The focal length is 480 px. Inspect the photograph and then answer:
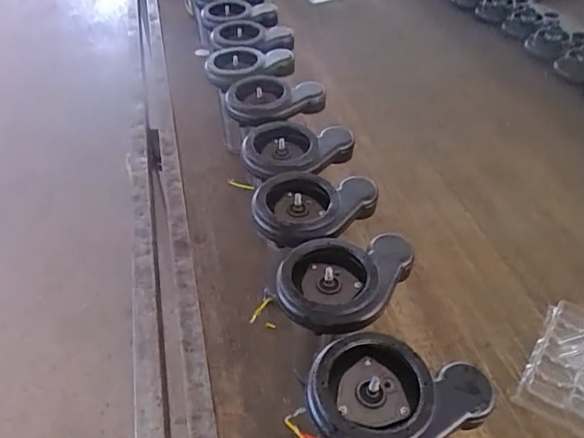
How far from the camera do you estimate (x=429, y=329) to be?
71.0cm

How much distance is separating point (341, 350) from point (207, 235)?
1.424ft

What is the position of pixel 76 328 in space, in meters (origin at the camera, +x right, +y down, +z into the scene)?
(-0.728, 0.370, 1.632)

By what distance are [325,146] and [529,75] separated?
0.888 meters

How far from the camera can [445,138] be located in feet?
3.577

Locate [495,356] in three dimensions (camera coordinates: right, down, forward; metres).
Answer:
(0.288, 0.194, 0.682)

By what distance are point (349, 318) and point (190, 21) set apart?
3.738 feet

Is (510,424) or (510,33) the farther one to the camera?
(510,33)

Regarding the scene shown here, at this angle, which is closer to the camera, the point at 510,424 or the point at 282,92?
the point at 510,424

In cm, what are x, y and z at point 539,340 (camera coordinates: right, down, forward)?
(33.8, 16.7, 65.9)

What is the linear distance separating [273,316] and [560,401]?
38.8 centimetres

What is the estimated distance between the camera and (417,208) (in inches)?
35.14

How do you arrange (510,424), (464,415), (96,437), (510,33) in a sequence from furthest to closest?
1. (510,33)
2. (96,437)
3. (510,424)
4. (464,415)

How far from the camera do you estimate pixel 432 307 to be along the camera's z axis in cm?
73.2

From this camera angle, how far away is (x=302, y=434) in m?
0.592

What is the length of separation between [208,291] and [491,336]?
1.402 ft

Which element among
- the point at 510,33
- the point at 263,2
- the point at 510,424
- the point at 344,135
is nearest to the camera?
the point at 510,424

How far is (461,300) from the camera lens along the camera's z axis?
29.17 inches

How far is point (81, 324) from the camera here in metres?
1.631

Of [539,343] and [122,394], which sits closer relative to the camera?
[539,343]

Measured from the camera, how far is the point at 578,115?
46.93 inches

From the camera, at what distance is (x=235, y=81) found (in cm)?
90.3

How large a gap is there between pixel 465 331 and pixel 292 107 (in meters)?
0.461
